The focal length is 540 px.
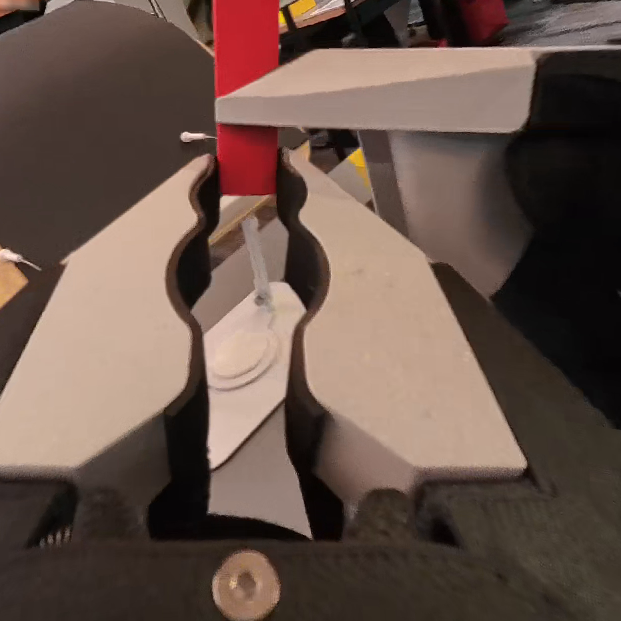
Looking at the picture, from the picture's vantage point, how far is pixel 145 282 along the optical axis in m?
0.09

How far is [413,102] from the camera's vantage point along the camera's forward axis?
10.4 cm

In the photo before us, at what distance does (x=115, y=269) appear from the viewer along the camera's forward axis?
0.294ft

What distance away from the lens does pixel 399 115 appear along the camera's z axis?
106 mm

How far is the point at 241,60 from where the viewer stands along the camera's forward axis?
0.11 metres

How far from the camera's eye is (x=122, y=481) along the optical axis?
69mm

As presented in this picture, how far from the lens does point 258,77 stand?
11.4 cm

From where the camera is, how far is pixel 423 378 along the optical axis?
0.08 metres
